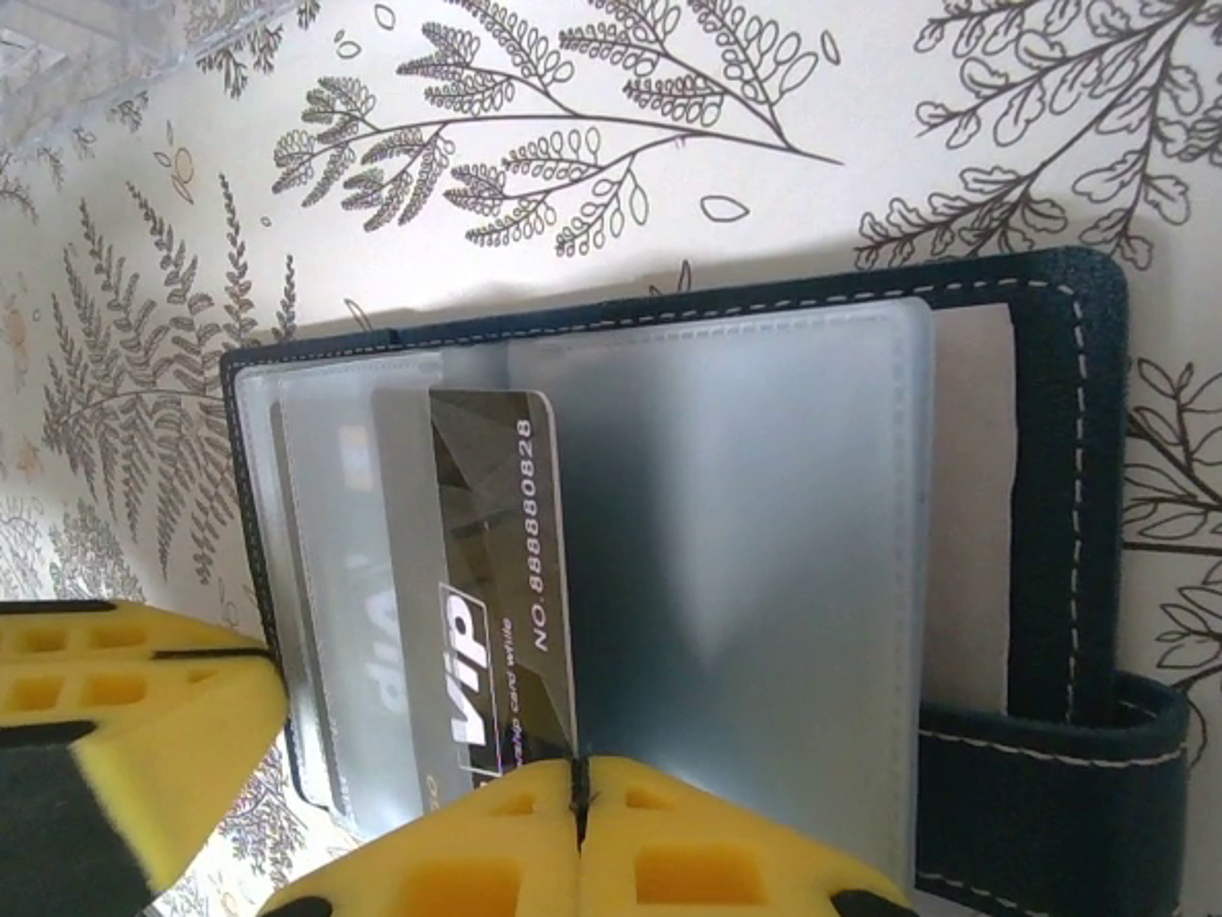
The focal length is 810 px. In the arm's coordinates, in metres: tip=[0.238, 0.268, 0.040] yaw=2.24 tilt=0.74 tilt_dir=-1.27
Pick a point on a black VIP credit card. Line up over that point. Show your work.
Black VIP credit card: at (491, 598)
Spot straight below the gripper: (662, 743)
Error right in the image ≈ -0.021 m
Error up in the image ≈ 0.018 m
Image right, in the arm's axes = (cos(yaw), sin(yaw)) = (cos(2.24), sin(2.24)) = (-0.620, 0.784)
Image up, in the arm's axes = (-sin(yaw), cos(yaw)) = (-0.784, -0.620)
Move = error right × image right + error up × image up = -0.021 × (-0.620, 0.784) + 0.018 × (-0.784, -0.620) = (-0.001, -0.028) m
Target = tip + move = (0.238, 0.268) + (-0.001, -0.028) = (0.237, 0.240) m
Length of the move = √((-0.001)² + (-0.028)²) = 0.028 m
Lined up before the move (within 0.02 m)? 0.028 ≥ 0.02, so no
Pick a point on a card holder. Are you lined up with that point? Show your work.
Card holder: at (1068, 497)
Spot straight below the gripper: (662, 743)
Error right in the image ≈ 0.041 m
Error up in the image ≈ 0.036 m
Image right, in the arm's axes = (cos(yaw), sin(yaw)) = (cos(2.24), sin(2.24)) = (-0.620, 0.784)
Image up, in the arm's axes = (-sin(yaw), cos(yaw)) = (-0.784, -0.620)
Move = error right × image right + error up × image up = 0.041 × (-0.620, 0.784) + 0.036 × (-0.784, -0.620) = (-0.054, 0.010) m
Target = tip + move = (0.238, 0.268) + (-0.054, 0.010) = (0.184, 0.278) m
Length of the move = √((-0.054)² + 0.010²) = 0.055 m
Lined up (within 0.02 m)? 0.055 ≥ 0.02, so no
